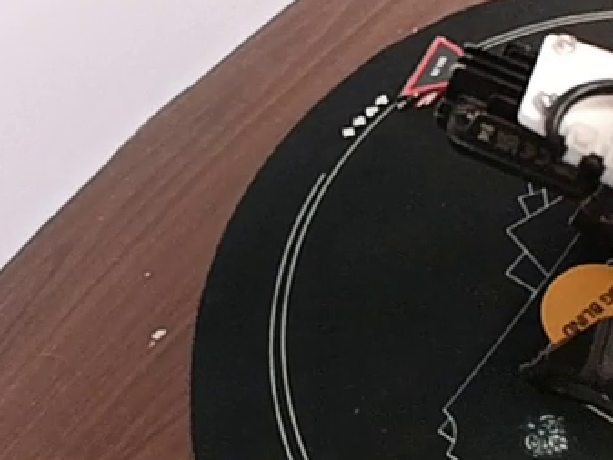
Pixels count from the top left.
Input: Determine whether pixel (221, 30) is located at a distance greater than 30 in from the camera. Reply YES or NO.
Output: NO
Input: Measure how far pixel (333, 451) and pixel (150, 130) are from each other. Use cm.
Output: 31.0 cm
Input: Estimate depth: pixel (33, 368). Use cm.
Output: 35.4 cm
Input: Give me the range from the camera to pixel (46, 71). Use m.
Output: 0.413 m
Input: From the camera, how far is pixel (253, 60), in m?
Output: 0.480 m
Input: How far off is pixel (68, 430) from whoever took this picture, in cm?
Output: 31.4 cm
